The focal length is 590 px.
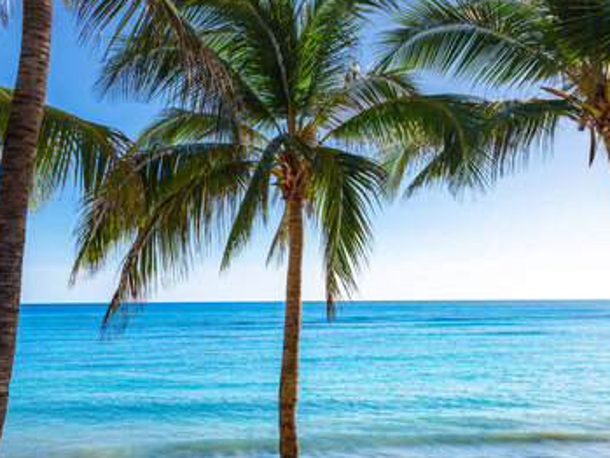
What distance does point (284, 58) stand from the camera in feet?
23.1

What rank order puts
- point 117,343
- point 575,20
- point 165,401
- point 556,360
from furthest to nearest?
1. point 117,343
2. point 556,360
3. point 165,401
4. point 575,20

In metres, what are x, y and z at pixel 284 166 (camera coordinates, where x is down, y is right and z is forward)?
(-0.75, -0.27, 7.12)

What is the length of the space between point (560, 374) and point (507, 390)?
5.62 m

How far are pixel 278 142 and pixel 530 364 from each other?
26.9m

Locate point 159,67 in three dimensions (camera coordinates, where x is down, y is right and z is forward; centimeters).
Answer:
(-167, -151, 596)

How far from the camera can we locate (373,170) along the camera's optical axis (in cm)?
651

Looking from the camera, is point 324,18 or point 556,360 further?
point 556,360

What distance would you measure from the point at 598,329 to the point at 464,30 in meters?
58.0

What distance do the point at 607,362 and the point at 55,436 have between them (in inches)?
1050

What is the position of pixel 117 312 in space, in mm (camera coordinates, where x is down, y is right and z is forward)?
(913, -2062, 6294)

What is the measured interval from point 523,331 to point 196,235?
2141 inches

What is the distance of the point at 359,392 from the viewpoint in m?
20.5

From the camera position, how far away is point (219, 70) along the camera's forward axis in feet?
16.9

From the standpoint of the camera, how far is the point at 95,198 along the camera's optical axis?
5960 millimetres

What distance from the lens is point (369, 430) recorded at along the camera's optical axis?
1418cm

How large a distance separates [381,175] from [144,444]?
30.0 feet

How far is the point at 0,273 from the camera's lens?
348 cm

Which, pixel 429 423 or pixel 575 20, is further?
pixel 429 423

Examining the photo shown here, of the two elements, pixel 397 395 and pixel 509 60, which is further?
pixel 397 395

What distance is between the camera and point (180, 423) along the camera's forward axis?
15.1m

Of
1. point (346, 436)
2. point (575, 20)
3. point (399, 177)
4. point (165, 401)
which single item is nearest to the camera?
point (575, 20)

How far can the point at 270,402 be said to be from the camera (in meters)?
18.8
